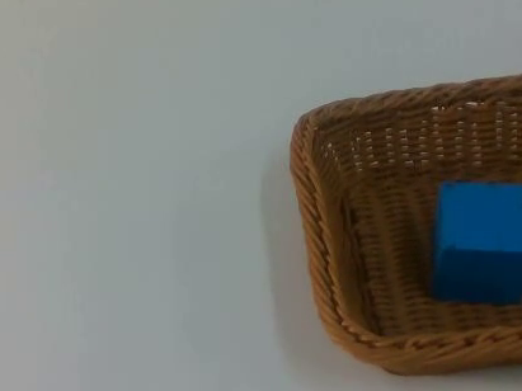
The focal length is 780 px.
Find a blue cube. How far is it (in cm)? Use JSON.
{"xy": [485, 240], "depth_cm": 42.1}
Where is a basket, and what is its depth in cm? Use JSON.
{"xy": [311, 198], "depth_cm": 44.8}
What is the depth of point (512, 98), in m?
0.49
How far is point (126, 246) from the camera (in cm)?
51.8
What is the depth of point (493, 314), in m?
0.45
